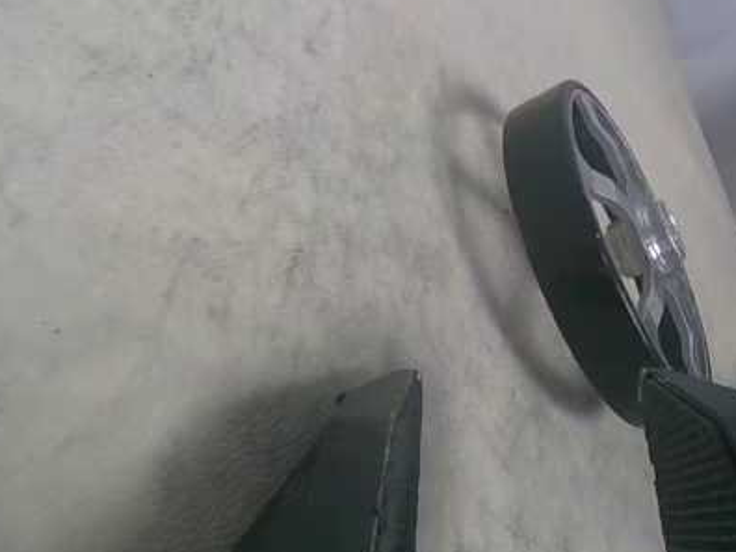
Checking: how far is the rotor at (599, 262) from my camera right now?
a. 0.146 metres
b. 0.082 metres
a
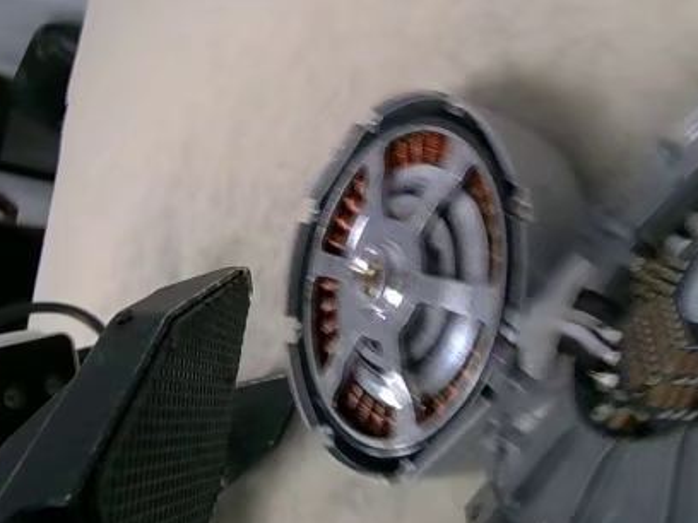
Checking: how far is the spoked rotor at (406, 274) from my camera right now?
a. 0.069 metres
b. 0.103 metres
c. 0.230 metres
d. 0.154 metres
d
